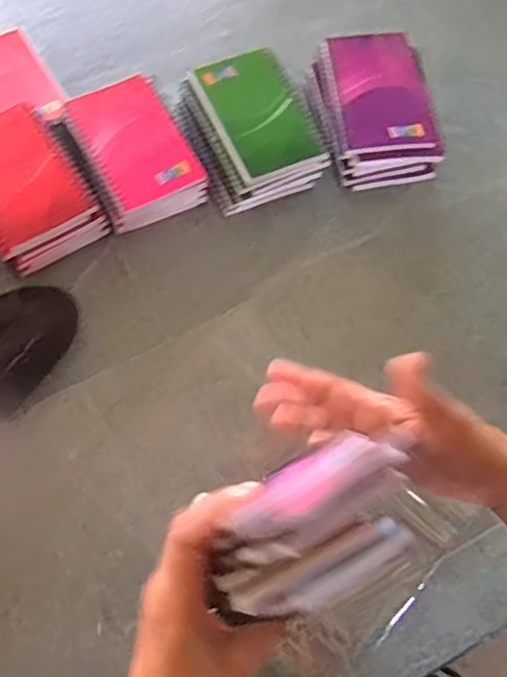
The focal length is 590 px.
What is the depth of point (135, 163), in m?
0.520
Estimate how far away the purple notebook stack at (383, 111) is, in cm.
55.7
